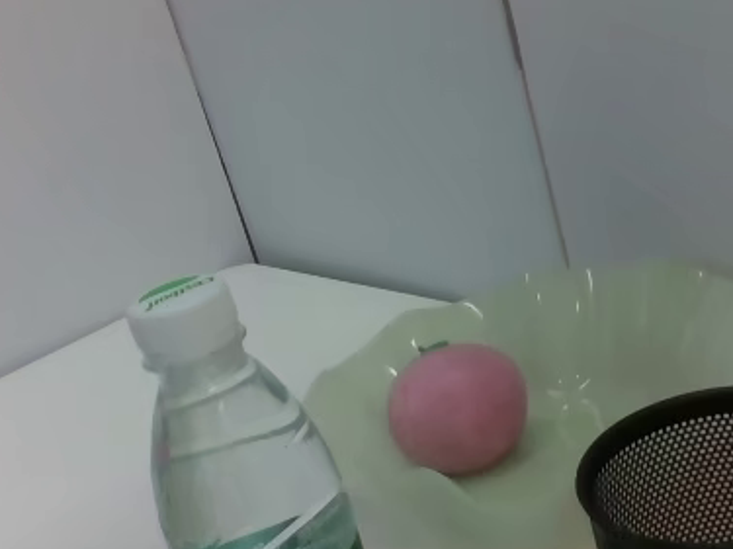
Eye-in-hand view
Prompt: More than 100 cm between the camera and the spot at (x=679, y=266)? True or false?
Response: False.

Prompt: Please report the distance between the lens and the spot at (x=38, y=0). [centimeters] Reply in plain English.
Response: The spot at (x=38, y=0) is at a depth of 89.0 cm.

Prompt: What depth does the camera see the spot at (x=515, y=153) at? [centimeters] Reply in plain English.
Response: From the viewpoint of this photo, the spot at (x=515, y=153) is 66.9 cm away.

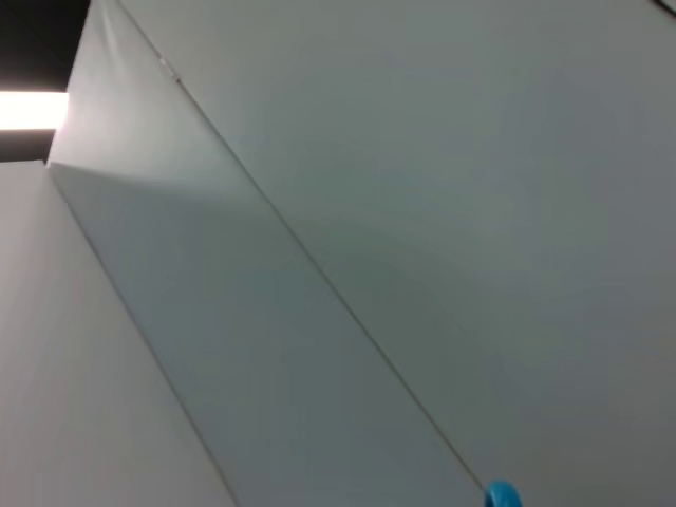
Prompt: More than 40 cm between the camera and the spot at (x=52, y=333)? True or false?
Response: True.

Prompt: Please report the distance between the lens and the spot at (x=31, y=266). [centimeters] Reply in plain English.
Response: The spot at (x=31, y=266) is at a depth of 103.6 cm.

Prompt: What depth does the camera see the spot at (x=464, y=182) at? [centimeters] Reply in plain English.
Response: From the viewpoint of this photo, the spot at (x=464, y=182) is 57.4 cm away.

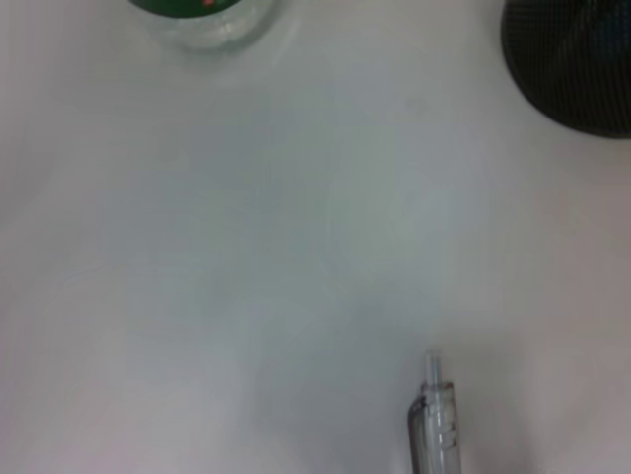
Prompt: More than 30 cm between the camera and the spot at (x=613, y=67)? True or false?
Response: False.

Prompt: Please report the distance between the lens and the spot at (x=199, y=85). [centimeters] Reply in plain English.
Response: The spot at (x=199, y=85) is at a depth of 22.2 cm.

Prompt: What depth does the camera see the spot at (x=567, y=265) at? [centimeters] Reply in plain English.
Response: From the viewpoint of this photo, the spot at (x=567, y=265) is 20.6 cm away.

